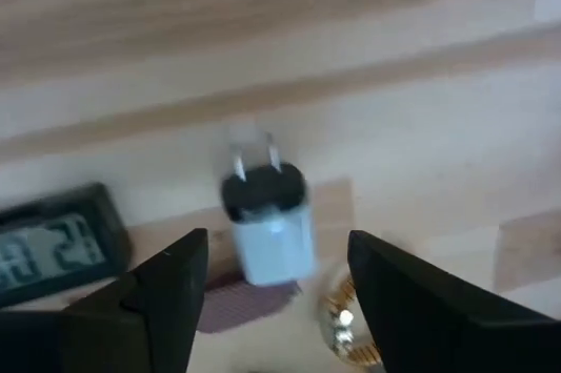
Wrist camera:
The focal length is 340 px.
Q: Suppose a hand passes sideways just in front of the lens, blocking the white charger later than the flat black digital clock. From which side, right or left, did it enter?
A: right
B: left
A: B
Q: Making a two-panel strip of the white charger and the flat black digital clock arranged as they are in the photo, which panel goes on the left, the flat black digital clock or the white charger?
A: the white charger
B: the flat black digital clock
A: B
